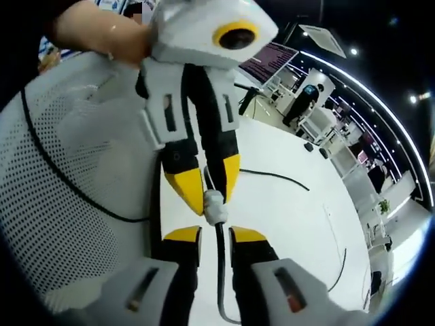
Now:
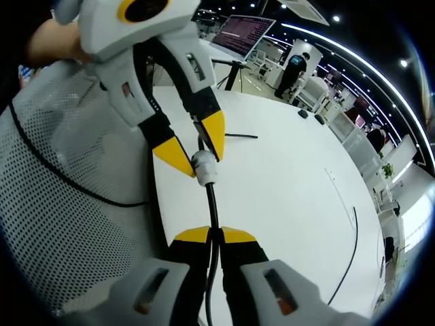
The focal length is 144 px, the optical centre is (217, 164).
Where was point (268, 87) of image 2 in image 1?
[277, 113]
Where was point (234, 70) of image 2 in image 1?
[249, 95]
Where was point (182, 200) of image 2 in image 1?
[183, 222]
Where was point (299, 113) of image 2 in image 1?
[305, 145]
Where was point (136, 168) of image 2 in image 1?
[143, 181]
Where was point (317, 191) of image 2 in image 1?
[312, 227]
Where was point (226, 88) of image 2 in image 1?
[239, 112]
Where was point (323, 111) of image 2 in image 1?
[328, 144]
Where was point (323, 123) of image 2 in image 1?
[326, 157]
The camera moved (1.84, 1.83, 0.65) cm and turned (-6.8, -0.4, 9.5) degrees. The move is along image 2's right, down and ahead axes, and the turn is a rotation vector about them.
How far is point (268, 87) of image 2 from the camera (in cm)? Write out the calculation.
Same point in image 1: (277, 113)
Lens distortion: too large to triangulate
Depth ≈ 354.5 cm
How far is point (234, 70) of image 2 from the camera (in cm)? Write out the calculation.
Same point in image 1: (249, 95)
Lens distortion: too large to triangulate
Depth ≈ 62.1 cm
